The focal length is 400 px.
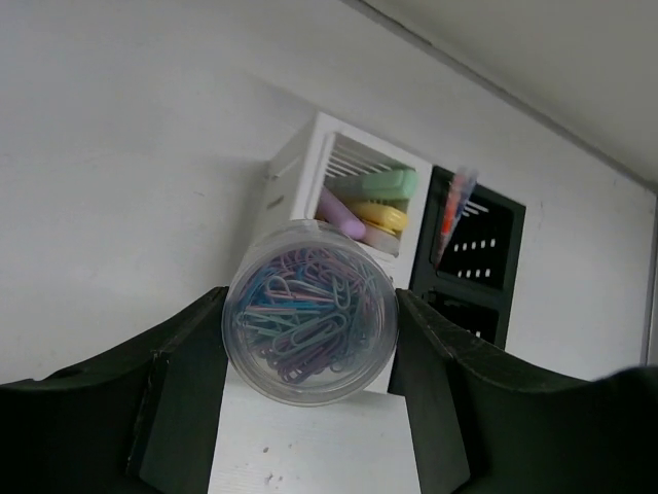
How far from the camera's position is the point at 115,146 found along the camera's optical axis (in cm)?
35.3

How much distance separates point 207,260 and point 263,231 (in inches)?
2.90

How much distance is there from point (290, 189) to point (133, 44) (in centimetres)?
21.9

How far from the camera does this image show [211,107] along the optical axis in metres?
0.39

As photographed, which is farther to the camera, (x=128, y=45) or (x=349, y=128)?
(x=128, y=45)

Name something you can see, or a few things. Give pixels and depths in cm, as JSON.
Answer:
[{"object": "black organizer", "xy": [478, 262], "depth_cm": 39.0}, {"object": "white organizer", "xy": [293, 180], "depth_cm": 29.7}]

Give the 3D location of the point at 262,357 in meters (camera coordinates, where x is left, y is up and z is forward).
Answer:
(0.024, -0.036, 0.137)

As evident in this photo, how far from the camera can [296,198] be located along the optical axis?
0.28 m

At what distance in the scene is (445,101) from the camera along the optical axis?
20.01 inches

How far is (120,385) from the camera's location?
0.224 ft

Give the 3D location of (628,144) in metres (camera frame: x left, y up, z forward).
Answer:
(-0.451, 0.164, 0.605)

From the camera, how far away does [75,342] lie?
0.33 metres

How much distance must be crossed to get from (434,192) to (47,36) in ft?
1.16

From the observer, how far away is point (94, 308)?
33.7 cm

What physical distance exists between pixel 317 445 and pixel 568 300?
409mm

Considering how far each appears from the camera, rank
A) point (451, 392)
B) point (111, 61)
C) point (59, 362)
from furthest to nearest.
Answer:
point (111, 61), point (59, 362), point (451, 392)

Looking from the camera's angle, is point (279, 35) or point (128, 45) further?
point (279, 35)

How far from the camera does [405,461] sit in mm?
445
